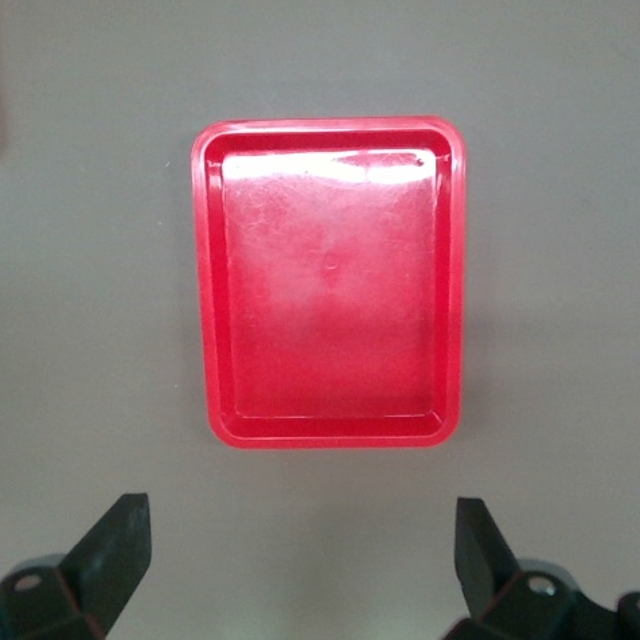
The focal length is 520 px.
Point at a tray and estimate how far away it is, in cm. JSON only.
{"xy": [328, 296], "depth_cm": 55.1}
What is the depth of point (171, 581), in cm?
61.9
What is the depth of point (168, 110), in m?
0.523
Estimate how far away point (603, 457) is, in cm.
57.9
